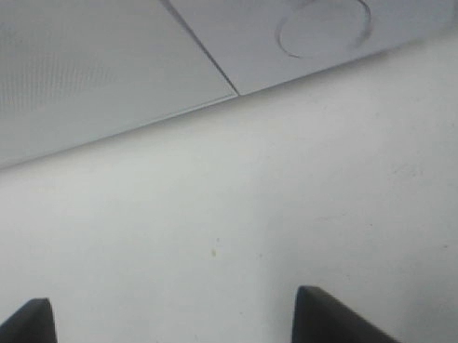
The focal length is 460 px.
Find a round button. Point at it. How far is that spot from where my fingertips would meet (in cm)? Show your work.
Where the fingertips would meet: at (165, 326), depth ≈ 12.0 cm
Round button: at (324, 27), depth ≈ 18.2 cm
Forward = object depth - fingertip depth = 18.2 - 12.0 = 6.2 cm
Right of the fingertips ≈ 6.2 cm
Down from the fingertips ≈ -10.0 cm
Straight-line distance = √(forward² + right² + down²) = √(6.2² + 6.2² + (-10.0)²) = 13.3 cm
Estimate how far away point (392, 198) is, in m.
0.206
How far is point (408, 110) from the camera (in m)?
0.216
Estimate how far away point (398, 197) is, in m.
0.205
